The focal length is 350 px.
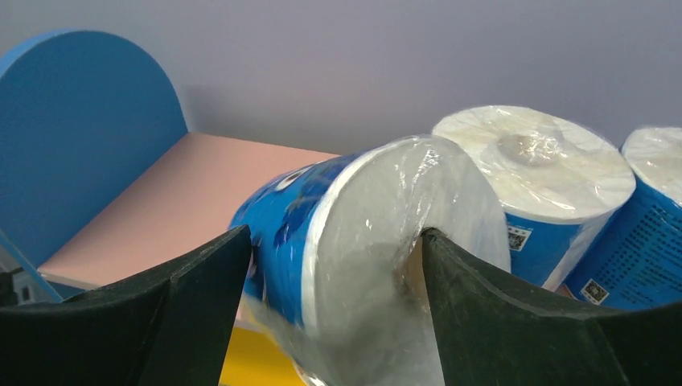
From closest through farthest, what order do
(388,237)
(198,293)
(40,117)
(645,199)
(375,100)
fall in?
1. (198,293)
2. (388,237)
3. (645,199)
4. (40,117)
5. (375,100)

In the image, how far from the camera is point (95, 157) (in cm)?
28.3

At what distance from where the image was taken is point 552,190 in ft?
0.580

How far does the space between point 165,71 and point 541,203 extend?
38.5cm

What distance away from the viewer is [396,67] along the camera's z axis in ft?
1.130

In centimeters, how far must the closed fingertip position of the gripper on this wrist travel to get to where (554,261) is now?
12.3

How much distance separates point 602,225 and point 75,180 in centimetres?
35.6

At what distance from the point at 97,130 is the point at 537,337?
333mm

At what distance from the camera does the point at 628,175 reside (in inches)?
7.38

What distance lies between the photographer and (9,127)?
21.9 cm

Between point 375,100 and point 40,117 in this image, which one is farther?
point 375,100

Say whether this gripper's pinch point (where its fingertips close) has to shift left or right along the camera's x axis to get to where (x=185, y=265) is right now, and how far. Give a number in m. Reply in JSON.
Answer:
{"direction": "left", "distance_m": 0.040}

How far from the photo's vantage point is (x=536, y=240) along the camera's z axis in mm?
175

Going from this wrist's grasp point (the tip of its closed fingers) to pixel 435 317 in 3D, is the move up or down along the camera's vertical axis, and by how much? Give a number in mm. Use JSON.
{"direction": "down", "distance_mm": 25}

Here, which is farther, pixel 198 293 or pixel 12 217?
pixel 12 217

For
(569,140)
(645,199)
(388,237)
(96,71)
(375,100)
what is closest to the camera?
(388,237)

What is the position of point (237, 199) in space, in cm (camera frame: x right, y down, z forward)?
(-10.0, 0.8, 31.7)

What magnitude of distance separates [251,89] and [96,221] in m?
0.195

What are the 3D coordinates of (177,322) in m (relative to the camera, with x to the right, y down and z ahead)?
(-0.043, 0.033, 0.088)

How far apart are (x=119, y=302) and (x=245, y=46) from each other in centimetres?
33.3

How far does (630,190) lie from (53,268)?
37.4 cm

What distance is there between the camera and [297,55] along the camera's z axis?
13.82 inches

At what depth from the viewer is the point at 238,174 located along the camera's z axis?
1.130ft

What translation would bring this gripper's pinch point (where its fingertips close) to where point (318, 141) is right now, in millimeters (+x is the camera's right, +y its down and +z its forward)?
(-29, -77, 262)

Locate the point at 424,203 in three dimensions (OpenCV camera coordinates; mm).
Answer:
(29, 5, 130)

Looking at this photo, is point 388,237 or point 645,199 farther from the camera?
point 645,199

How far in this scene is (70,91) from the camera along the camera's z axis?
0.833ft
